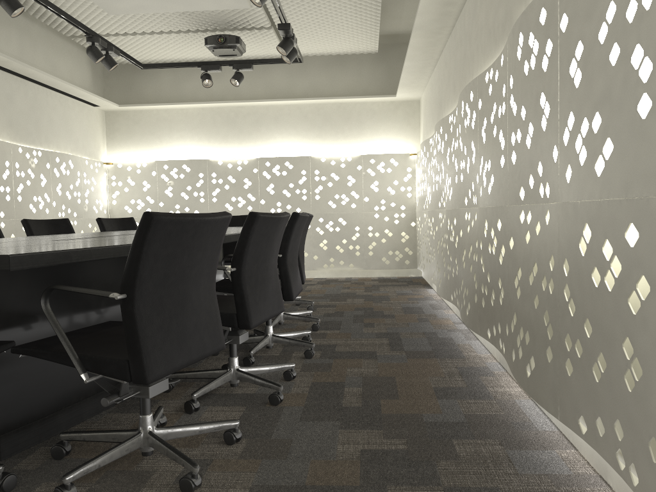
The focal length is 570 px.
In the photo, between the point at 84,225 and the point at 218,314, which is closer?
the point at 218,314

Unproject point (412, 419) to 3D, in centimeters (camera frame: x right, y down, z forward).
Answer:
(30, 62, 203)

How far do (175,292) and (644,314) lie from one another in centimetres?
115

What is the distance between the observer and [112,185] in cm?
664

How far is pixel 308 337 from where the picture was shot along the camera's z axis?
3238mm

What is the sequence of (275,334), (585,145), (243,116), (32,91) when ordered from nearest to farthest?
(585,145) < (275,334) < (32,91) < (243,116)

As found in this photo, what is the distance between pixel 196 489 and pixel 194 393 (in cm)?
63

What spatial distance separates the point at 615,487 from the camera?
1480 millimetres

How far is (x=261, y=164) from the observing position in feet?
21.3

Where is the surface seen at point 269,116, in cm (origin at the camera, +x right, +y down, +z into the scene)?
(-68, -150, 661)

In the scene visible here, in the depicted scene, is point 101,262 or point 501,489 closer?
point 501,489

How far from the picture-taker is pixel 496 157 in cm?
241

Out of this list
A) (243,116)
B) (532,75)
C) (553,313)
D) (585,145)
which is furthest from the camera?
(243,116)

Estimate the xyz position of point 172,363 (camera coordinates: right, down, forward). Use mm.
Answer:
(-428, 323, 1559)

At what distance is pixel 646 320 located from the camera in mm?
1152

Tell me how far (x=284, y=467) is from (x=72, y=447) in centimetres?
73

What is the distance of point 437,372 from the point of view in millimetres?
2618

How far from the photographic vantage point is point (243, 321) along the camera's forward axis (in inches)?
84.6

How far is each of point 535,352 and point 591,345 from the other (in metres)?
0.45

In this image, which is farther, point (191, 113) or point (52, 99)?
point (191, 113)

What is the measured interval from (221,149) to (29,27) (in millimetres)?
2258

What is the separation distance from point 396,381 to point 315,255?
4218 mm

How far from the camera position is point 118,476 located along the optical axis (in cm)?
163
